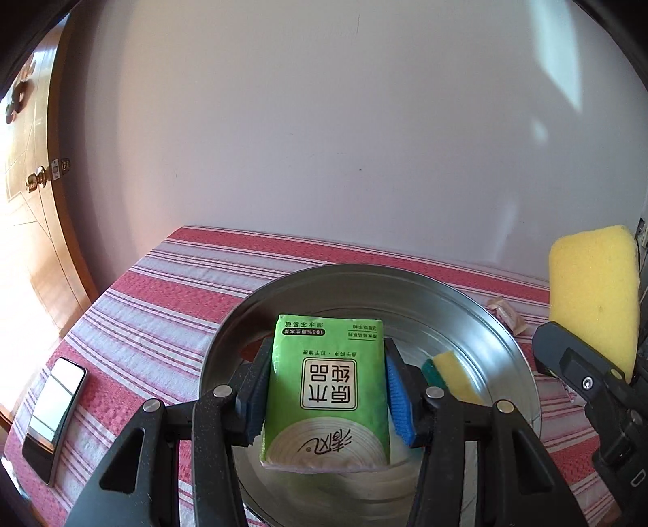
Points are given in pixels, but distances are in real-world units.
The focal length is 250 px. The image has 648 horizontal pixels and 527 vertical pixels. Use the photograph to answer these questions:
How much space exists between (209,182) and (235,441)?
0.530 meters

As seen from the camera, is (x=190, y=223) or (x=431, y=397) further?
(x=190, y=223)

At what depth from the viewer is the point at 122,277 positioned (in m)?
0.360

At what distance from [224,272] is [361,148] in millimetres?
314

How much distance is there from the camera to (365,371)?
0.097 meters

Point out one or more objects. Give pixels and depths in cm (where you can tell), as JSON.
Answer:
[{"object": "shiny black phone", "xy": [52, 414]}, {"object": "red-and-white striped woven cloth", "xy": [162, 292], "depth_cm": 34.0}, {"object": "metal basin", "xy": [465, 308], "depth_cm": 25.6}, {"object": "green tissue pack", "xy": [325, 393], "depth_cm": 9.1}]

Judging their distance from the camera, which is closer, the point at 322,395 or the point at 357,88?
the point at 322,395

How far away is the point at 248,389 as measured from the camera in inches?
3.08

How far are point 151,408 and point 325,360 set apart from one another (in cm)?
7.1

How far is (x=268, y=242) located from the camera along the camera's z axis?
1.616 ft

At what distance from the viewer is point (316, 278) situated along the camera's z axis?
0.290m

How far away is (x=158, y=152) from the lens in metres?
0.442

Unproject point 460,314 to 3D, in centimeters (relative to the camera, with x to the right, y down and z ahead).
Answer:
(15.7, 4.3, 26.0)

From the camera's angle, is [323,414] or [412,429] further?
[323,414]

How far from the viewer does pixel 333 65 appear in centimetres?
30.7

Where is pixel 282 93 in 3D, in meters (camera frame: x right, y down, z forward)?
(-0.074, -0.324, 0.349)

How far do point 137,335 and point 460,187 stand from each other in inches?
22.32

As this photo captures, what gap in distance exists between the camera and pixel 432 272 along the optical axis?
1.457 ft
